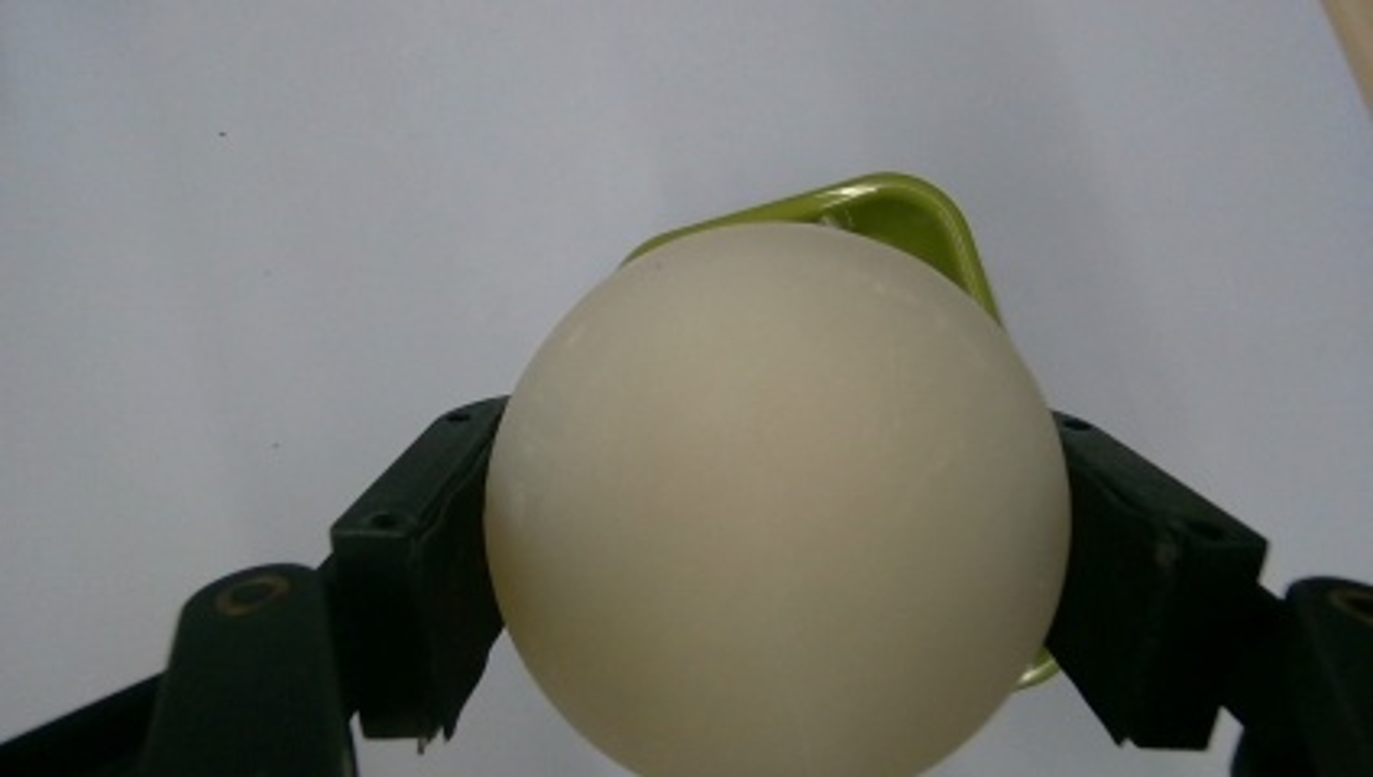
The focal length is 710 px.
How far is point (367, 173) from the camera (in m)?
0.21
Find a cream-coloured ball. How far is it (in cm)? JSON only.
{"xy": [778, 484], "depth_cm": 6.5}
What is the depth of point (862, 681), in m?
0.07
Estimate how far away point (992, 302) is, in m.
0.17
